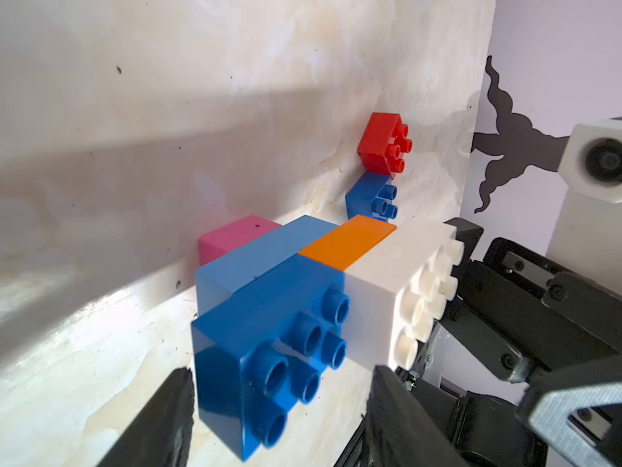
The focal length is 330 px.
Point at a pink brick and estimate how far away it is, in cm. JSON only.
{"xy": [249, 229], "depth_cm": 14.1}
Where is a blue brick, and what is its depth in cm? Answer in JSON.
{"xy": [269, 341], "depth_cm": 8.6}
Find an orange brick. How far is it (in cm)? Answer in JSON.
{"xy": [342, 247], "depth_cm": 12.5}
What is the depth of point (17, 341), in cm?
9.1
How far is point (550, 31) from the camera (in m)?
0.49
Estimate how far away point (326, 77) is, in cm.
17.9
